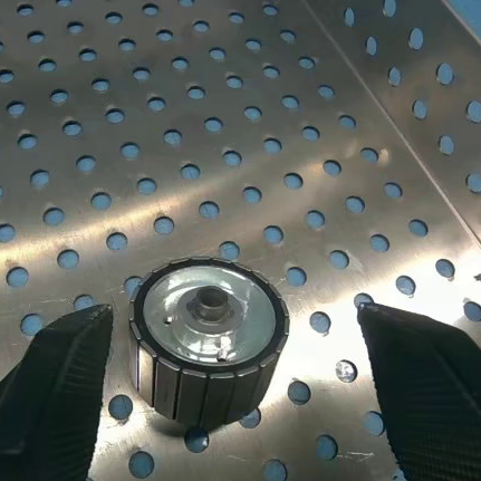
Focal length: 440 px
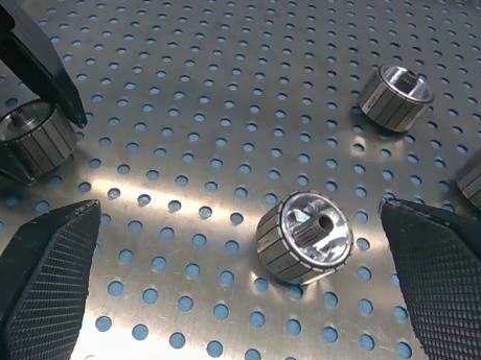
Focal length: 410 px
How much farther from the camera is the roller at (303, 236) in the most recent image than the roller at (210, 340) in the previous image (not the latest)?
6 centimetres
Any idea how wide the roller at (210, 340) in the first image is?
4 centimetres
